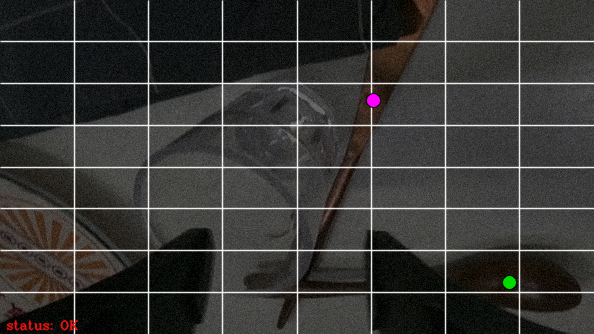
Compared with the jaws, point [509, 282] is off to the right.
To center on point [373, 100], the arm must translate right.
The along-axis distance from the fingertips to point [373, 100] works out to 2.5 inches.
